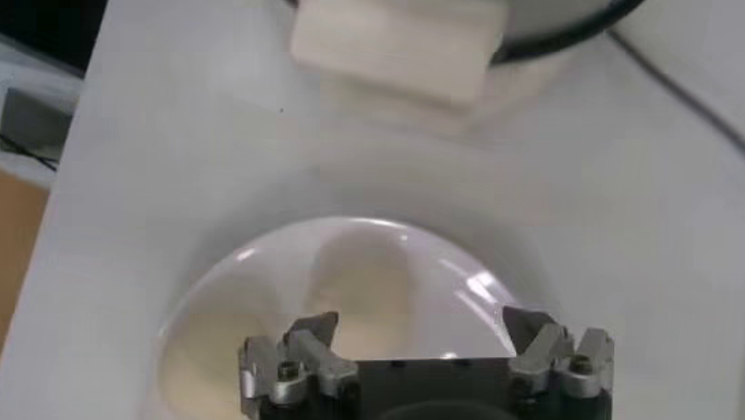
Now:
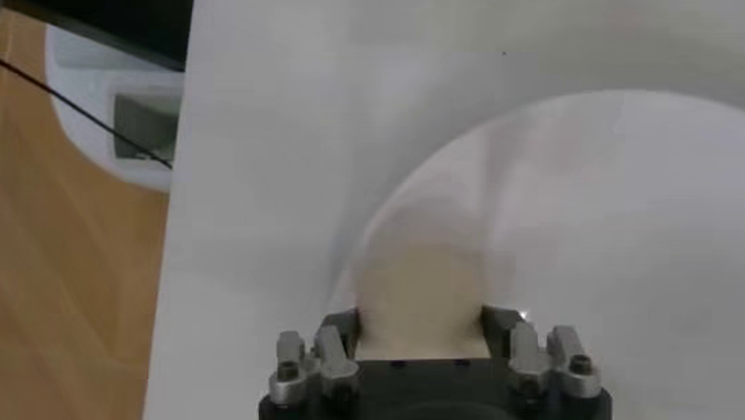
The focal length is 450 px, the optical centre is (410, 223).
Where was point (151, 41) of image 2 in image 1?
[56, 50]
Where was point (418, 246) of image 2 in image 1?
[228, 307]
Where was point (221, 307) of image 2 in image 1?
[67, 335]
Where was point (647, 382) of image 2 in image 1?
hidden
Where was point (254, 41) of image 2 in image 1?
[128, 129]
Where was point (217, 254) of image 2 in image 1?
[71, 293]
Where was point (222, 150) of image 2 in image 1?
[88, 211]
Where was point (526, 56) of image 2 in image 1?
[333, 177]
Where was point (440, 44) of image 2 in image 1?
[273, 157]
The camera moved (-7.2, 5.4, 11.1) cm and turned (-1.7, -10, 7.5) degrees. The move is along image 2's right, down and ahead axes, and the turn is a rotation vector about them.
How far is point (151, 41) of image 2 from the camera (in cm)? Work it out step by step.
In image 1: (56, 50)
Lens distortion: small
Corrected for the turn = (56, 50) rotated by (1.7, 10, -7.5) degrees = (149, 93)
Parallax in y = 93 - 41 = 52 px
Pixels from centre = 93 - 223 = -130 px
Depth = (focal length × move down - pixels from centre × move ahead) / parallax = (450 × 5.4 - (-130) × 11.1) / 52 = (2430 - (-1443)) / 52 = 3873 / 52 = 74.5 cm
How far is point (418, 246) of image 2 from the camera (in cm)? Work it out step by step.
In image 1: (228, 307)
Lens distortion: small
Corrected for the turn = (228, 307) rotated by (1.7, 10, -7.5) degrees = (325, 306)
Parallax in x = 325 - 418 = -93 px
Pixels from centre = 325 - 410 = -85 px
Depth = (focal length × move right - pixels from centre × move ahead) / parallax = (450 × (-7.2) - (-85) × 11.1) / (-93) = (-3240 - (-943.5)) / (-93) = -2296.5 / (-93) = 24.7 cm
